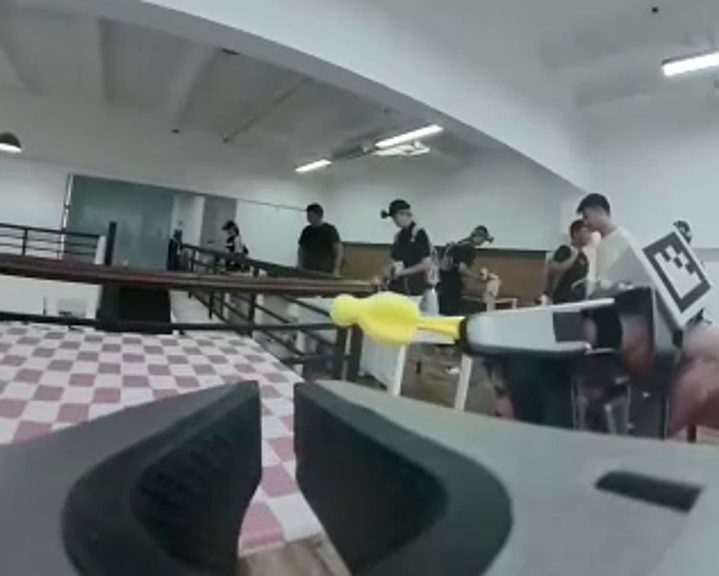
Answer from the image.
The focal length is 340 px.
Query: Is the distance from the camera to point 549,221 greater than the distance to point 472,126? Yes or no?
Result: yes
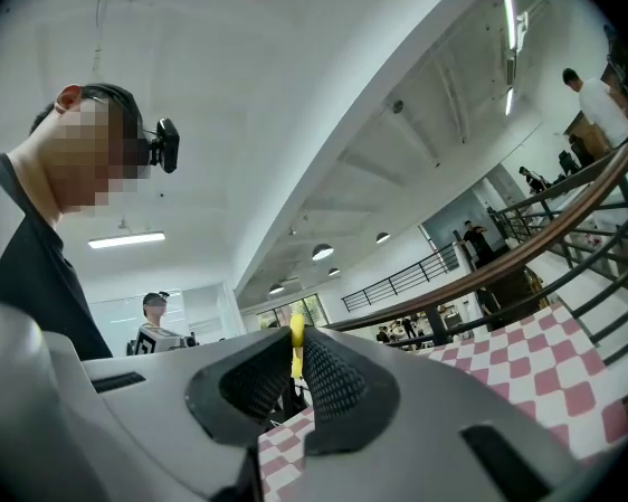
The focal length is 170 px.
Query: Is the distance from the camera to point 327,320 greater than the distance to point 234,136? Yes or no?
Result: yes
